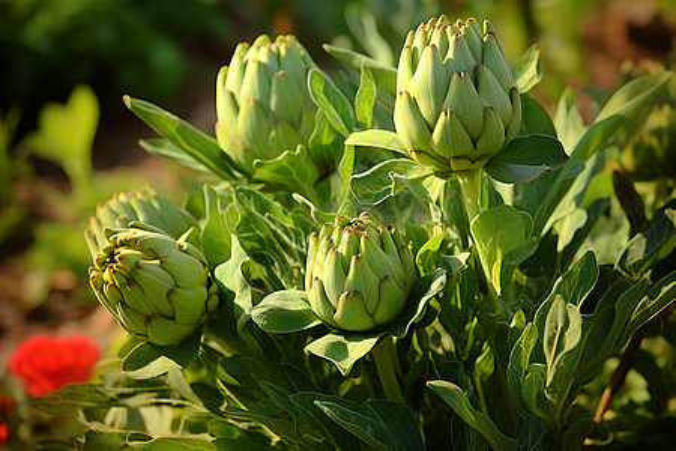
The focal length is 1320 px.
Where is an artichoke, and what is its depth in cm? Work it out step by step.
Position in the image: (455, 95)
Edge pixels: (443, 15), (460, 170)
Span in pixels = √((460 - 443)² + (170 - 15)²) = 156 px
Physical span ≈ 9.4 cm
Distance from the camera = focal length · physical span / span in pixels = 1320 · 9.4 / 156 = 79.5 cm
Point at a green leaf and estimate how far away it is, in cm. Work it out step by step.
Position in the image: (184, 137)
Edge pixels: (125, 96), (235, 176)
Span in pixels = √((235 - 125)² + (176 - 96)²) = 136 px
Physical span ≈ 9.6 cm
Distance from the camera = focal length · physical span / span in pixels = 1320 · 9.6 / 136 = 93.2 cm
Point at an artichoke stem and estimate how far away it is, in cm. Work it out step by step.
Position in the image: (388, 369)
Edge pixels: (382, 340), (394, 400)
Span in pixels = √((394 - 382)² + (400 - 340)²) = 61 px
Physical span ≈ 4.0 cm
Distance from the camera = focal length · physical span / span in pixels = 1320 · 4.0 / 61 = 86.6 cm
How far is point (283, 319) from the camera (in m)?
0.830
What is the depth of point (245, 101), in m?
0.910
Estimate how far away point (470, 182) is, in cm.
83.8
